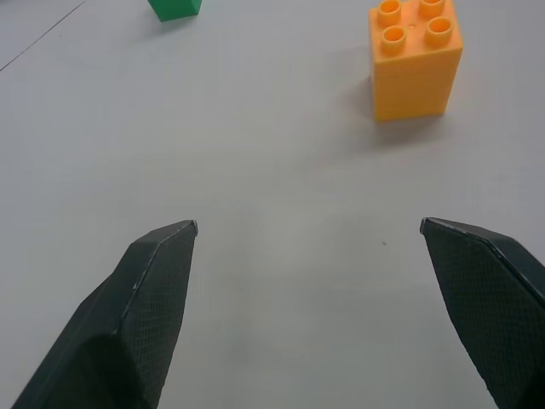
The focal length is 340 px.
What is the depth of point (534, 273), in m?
0.062
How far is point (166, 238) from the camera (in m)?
0.077
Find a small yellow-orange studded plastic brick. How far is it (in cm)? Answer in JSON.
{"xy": [417, 44], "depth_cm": 12.2}
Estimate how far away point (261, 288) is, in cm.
12.1
